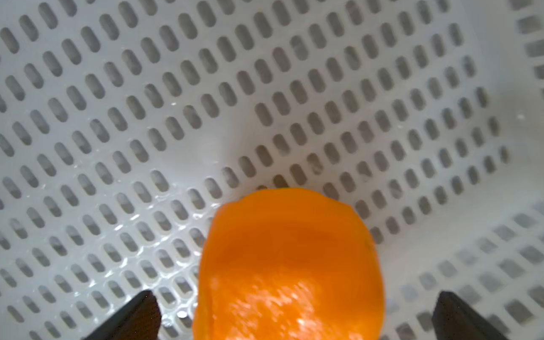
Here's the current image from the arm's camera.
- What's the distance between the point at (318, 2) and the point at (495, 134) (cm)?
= 10.5
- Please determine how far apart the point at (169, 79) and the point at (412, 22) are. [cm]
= 11.2
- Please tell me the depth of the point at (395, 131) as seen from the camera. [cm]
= 13.3
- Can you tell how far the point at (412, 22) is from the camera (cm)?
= 12.1
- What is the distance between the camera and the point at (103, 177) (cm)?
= 13.9
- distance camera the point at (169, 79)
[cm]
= 12.8
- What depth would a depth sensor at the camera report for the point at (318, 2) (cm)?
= 12.0
